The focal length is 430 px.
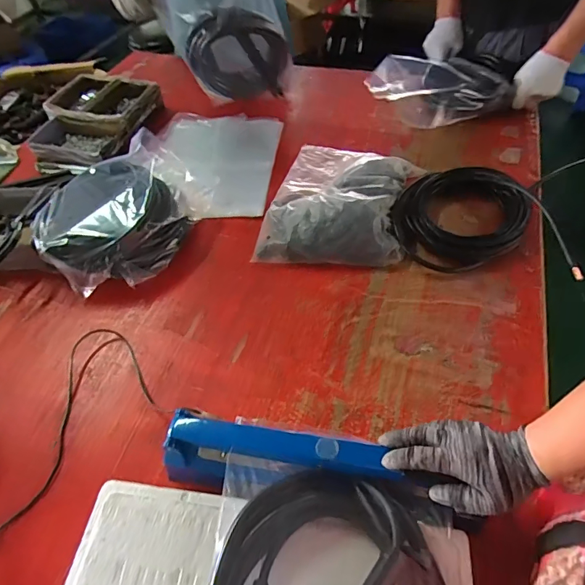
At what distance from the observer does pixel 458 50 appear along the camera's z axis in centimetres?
106.8

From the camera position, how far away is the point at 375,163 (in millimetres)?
839

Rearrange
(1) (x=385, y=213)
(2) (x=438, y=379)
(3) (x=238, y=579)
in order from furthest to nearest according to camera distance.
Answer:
(1) (x=385, y=213), (2) (x=438, y=379), (3) (x=238, y=579)

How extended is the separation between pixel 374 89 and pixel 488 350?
70.7 centimetres

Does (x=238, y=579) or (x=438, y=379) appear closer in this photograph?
(x=238, y=579)

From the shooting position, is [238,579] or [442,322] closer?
[238,579]

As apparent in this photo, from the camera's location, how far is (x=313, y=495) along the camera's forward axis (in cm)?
46.8

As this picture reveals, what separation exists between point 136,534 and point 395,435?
12.19 inches

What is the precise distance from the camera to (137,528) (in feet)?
1.595

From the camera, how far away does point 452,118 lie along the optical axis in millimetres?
975

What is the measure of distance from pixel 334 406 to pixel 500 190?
20.66 inches

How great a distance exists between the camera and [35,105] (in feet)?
4.498

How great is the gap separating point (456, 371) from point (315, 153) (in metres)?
0.583

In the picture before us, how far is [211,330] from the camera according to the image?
73.0 cm

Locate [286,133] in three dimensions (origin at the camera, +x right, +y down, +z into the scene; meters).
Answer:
(-0.014, -0.380, 1.029)

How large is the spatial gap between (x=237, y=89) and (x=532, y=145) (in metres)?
0.676

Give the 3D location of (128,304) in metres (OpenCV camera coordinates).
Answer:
(-0.295, 0.022, 0.772)

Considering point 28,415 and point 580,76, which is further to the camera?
point 580,76

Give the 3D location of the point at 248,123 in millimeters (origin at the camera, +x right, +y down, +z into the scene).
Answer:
(-107, -412, 1048)

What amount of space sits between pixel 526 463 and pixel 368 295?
377 mm

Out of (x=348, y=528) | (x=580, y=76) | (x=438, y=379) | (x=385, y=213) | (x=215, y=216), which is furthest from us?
(x=580, y=76)

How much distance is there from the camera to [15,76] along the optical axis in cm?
138.7

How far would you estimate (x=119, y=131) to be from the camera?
1019mm
